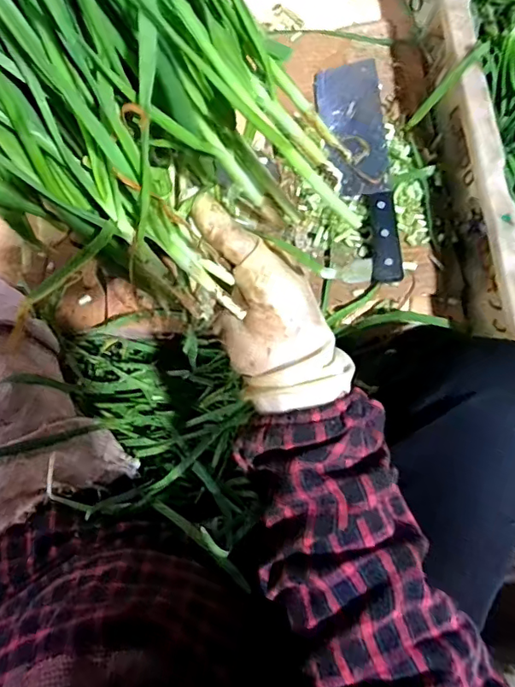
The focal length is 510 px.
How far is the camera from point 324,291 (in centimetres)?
53.8

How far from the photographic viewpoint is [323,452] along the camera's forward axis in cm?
30.1

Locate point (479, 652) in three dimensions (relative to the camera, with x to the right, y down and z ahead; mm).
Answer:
(121, 168, 317)

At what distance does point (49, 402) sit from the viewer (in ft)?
1.501

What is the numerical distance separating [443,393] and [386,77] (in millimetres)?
404

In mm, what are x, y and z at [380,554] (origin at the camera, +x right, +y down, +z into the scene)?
(65, 112, 299)

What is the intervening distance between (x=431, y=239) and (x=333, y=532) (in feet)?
1.197

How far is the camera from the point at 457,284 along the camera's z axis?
1.831ft

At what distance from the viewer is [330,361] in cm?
31.3

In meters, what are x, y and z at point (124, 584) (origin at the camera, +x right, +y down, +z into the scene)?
(-0.094, 0.165, 0.366)

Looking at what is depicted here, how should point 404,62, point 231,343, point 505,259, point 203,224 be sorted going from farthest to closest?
1. point 404,62
2. point 505,259
3. point 231,343
4. point 203,224

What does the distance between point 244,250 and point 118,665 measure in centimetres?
26.1

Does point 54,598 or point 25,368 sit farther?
point 25,368

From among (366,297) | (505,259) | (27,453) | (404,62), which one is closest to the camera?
(27,453)

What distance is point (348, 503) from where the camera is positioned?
301mm

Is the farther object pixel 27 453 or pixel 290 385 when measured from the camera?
pixel 27 453

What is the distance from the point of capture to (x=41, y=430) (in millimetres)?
444

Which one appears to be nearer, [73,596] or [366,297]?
[73,596]

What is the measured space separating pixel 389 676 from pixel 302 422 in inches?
5.02

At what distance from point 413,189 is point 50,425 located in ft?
1.460

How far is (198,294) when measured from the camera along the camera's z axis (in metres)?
0.276

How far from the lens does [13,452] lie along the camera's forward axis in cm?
42.0

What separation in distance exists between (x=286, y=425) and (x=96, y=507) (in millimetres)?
229
